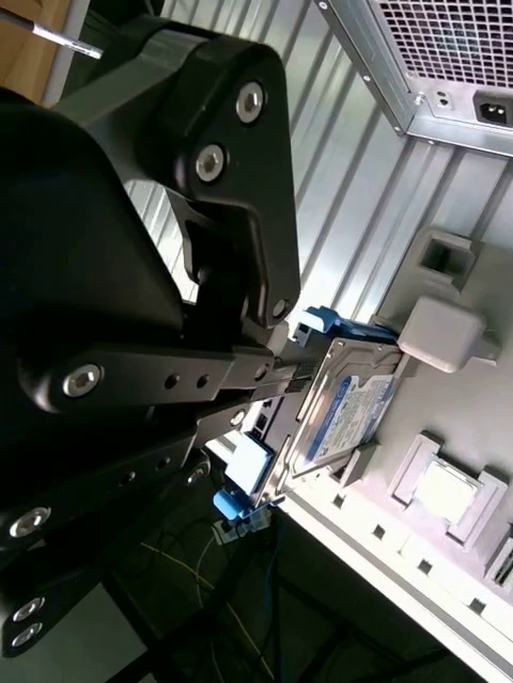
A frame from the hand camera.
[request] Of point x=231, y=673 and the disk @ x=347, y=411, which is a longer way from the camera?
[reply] point x=231, y=673
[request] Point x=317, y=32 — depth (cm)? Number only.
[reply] 39.4
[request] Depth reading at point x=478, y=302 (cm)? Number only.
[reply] 30.4
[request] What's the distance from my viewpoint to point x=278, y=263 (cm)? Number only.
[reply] 10.6
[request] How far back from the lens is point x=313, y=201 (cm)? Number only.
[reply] 38.8
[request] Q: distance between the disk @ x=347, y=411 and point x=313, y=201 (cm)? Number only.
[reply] 21.5
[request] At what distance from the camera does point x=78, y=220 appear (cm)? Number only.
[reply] 6.1
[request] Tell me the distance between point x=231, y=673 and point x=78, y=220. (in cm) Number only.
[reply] 173.4
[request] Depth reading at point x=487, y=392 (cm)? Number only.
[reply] 29.7
